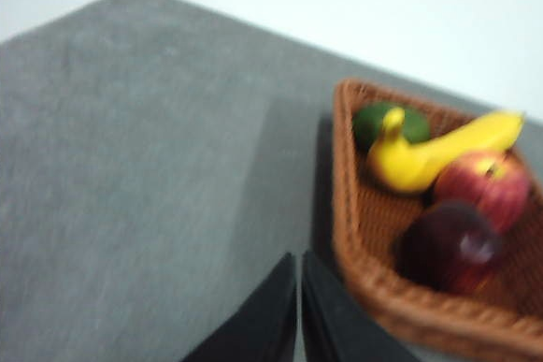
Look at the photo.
Based on the image, should the gripper go right or left to steer clear of the green fruit at (368, 119)? Return JSON.
Answer:
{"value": "left"}
Which is it for the wicker basket at (505, 332) to reach the red apple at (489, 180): farther from the camera, or closer to it? Return JSON.
Answer:
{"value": "farther"}
Is the banana supposed to come closer to the camera or go farther from the camera to get to the wicker basket at (505, 332)? Return JSON.
Answer:
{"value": "closer"}
What should the robot do to move the green fruit at (368, 119) to where the banana at (407, 166) is? Give the distances along the camera's left/right, up/down and forward/back. Use centimeters. Use signs: + is right and up and forward. Return JSON.
Answer:
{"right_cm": 2.4, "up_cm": -4.5, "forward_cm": -5.4}
Relative to the wicker basket at (505, 332), which way is the banana in the photo: right or left? Return JSON.
Answer:
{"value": "left"}
On the image's horizontal axis, does the red apple fall left or right of the banana? Return JSON.
Answer:
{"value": "right"}
Based on this camera view, which vertical direction (down or up) decreases the gripper's distance from the wicker basket at (505, 332)? Return JSON.
Answer:
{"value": "down"}
Is the green fruit at (368, 119) located up or down from the red apple, as seen in the picture? Return JSON.
Answer:
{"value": "up"}
